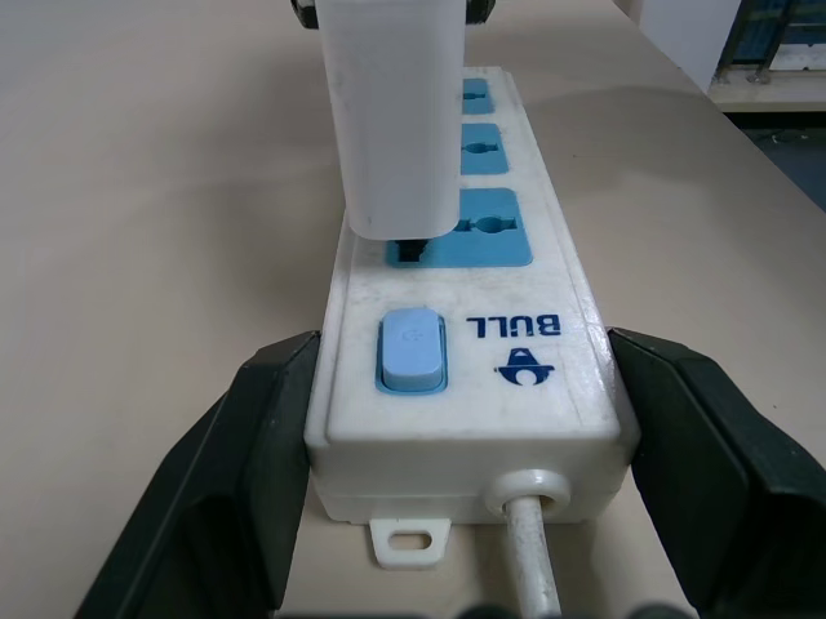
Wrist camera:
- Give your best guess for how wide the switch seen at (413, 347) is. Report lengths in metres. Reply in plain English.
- Close to 0.012 metres.
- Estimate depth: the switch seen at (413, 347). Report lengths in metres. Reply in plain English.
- The camera is 0.091 metres from the switch seen at (413, 347).
